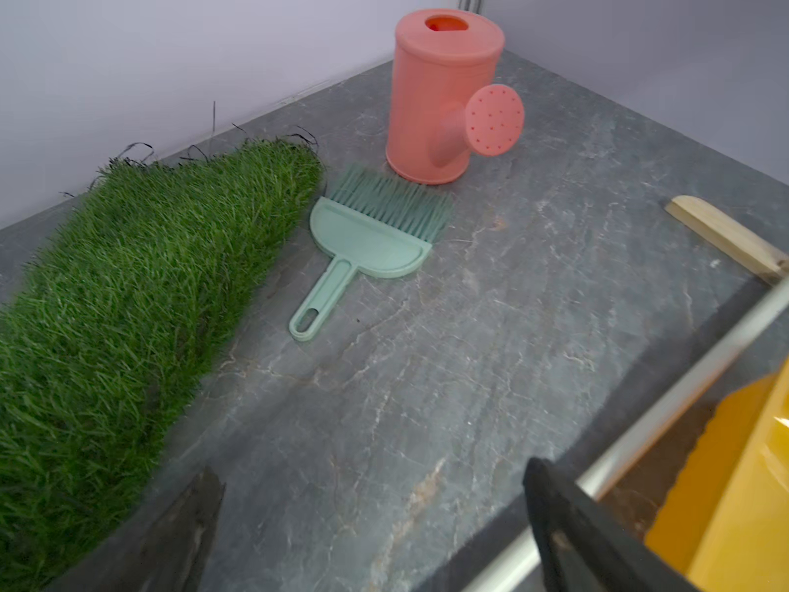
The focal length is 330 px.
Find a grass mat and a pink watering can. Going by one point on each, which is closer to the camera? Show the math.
Grass mat: pixel (91, 333), depth: about 20.8 cm
Pink watering can: pixel (447, 97), depth: about 28.2 cm
Compare the depths: 20.8 < 28.2
Answer: grass mat
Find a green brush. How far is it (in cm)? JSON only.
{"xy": [370, 236], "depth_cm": 31.1}
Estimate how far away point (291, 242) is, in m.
0.316
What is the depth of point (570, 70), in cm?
50.8
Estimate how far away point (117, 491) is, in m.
0.185
